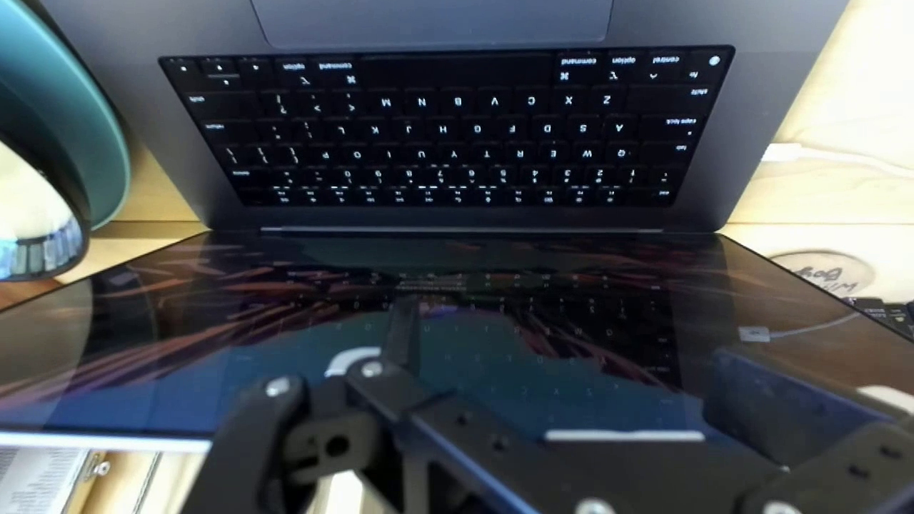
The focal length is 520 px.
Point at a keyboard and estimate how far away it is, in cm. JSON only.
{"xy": [445, 129], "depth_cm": 28.7}
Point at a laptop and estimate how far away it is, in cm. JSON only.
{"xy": [474, 158], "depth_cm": 30.3}
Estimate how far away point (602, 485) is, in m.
0.075
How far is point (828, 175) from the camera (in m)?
0.318
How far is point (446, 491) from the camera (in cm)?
10.3
